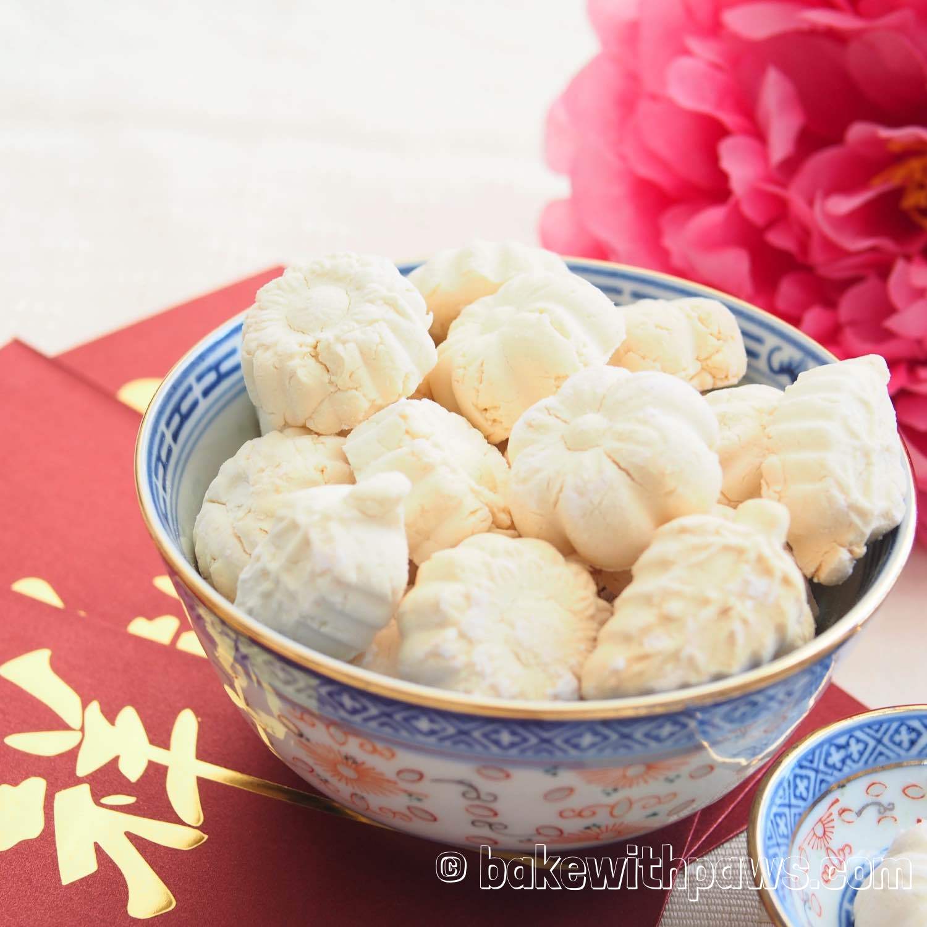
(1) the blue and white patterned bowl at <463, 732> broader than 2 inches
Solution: yes
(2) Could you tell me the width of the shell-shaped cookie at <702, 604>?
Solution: 0.9 inches
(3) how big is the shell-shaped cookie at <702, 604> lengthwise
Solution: 1.4 inches
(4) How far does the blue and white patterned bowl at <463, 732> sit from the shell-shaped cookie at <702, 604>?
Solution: 1.5 inches
